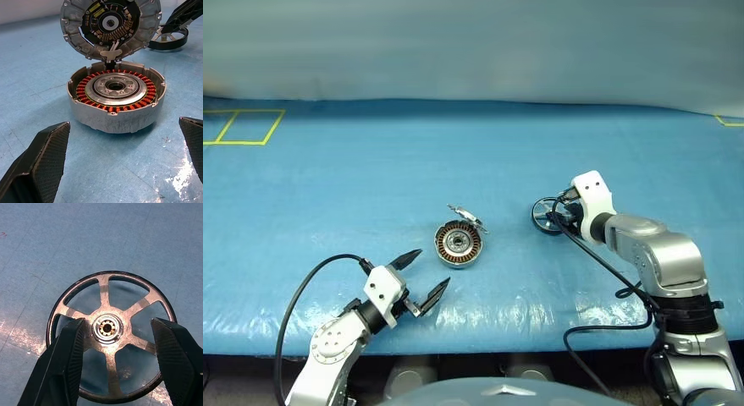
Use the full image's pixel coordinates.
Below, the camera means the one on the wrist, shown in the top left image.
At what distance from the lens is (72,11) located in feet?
0.494

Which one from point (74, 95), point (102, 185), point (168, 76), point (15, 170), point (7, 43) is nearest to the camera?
point (15, 170)

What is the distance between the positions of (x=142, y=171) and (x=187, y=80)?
153mm

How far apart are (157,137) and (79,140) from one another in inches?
2.77

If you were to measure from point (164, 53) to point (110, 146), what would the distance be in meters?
0.214

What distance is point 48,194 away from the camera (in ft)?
0.240

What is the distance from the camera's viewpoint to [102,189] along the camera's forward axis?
0.117m

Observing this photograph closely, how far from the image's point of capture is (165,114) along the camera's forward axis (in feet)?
0.567

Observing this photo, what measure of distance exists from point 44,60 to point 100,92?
0.161 m

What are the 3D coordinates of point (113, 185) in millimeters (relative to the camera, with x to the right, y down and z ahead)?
(8, 61, 118)

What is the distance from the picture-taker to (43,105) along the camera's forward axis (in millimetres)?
189

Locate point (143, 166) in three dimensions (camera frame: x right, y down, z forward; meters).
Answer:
(0.033, 0.051, 0.129)

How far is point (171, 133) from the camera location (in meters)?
0.153

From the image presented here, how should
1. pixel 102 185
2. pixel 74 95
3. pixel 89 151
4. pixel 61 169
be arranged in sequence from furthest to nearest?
pixel 74 95
pixel 89 151
pixel 102 185
pixel 61 169

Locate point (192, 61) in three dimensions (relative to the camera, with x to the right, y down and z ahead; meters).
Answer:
(0.146, -0.064, 0.261)

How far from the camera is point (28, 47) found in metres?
0.313

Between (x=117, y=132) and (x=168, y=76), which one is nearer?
(x=117, y=132)

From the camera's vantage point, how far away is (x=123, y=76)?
17.4cm

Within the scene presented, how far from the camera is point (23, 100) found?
0.641 feet

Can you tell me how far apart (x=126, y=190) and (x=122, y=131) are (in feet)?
0.144

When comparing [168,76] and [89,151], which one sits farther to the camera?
[168,76]

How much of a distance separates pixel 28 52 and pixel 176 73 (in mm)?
249

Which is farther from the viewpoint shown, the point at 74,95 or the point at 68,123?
the point at 74,95
